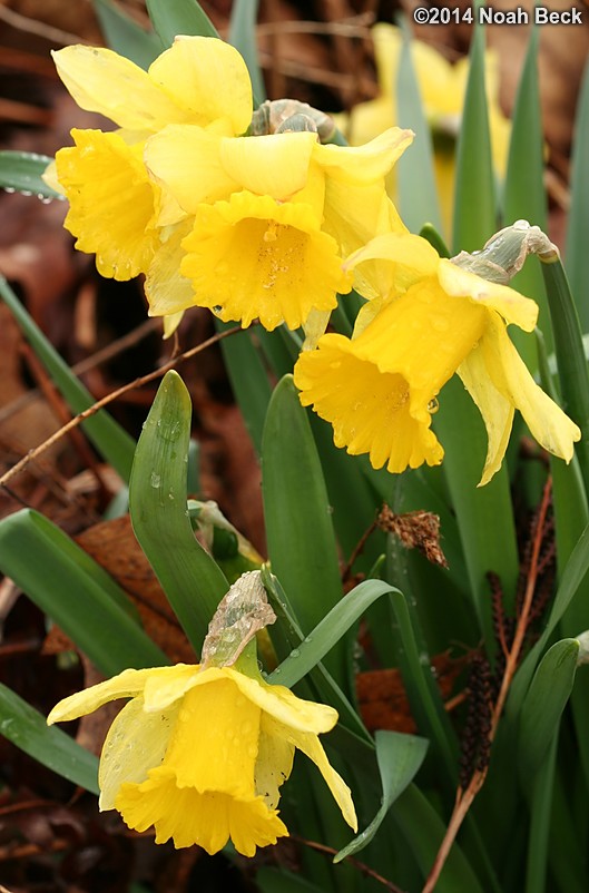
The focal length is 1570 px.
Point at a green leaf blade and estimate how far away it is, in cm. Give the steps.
Pixel: (172, 511)
Endpoints: (165, 375), (198, 651)
Size in pixels = sqrt((198 - 165)^2 + (651 - 375)^2) = 278 px
Physical size: about 7.0 cm
Depth = focal length * physical size / size in pixels = 1570 * 7.0 / 278 = 39.5 cm
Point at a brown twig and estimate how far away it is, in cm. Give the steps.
Pixel: (502, 695)
Endpoints: (432, 892), (549, 478)
Size in pixels = sqrt((549 - 432)^2 + (892 - 478)^2) = 430 px
Physical size: about 12.2 cm
Depth = focal length * physical size / size in pixels = 1570 * 12.2 / 430 = 44.5 cm
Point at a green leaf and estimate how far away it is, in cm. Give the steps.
Pixel: (527, 187)
Endpoints: (530, 368), (533, 27)
Size in pixels = sqrt((533 - 530)^2 + (368 - 27)^2) = 341 px
Physical size: about 11.7 cm
Depth = focal length * physical size / size in pixels = 1570 * 11.7 / 341 = 53.9 cm
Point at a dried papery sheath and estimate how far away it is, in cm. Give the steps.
Pixel: (507, 252)
Endpoints: (462, 268), (547, 237)
Size in pixels = sqrt((547 - 462)^2 + (268 - 237)^2) = 90 px
Physical size: about 2.2 cm
Depth = focal length * physical size / size in pixels = 1570 * 2.2 / 90 = 38.4 cm
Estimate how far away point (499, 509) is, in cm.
46.5
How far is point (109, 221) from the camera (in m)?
0.399
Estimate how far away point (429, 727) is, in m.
0.460
